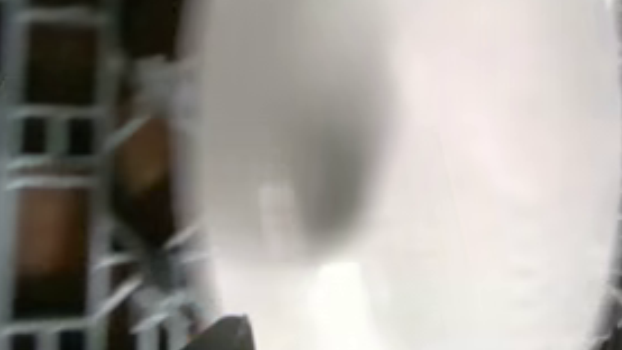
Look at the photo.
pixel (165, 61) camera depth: 0.258 m
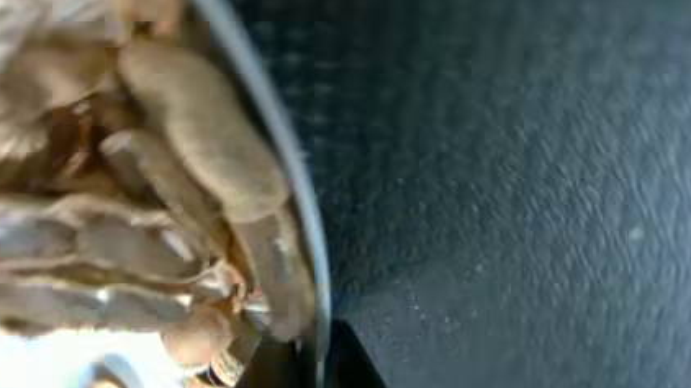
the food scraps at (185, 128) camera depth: 0.081 m
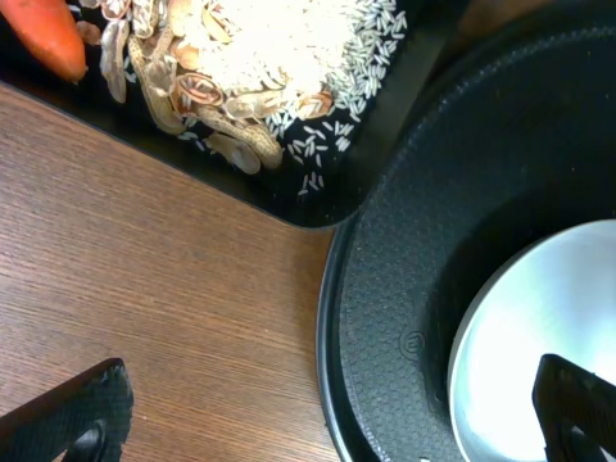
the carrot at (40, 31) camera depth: 0.170 m
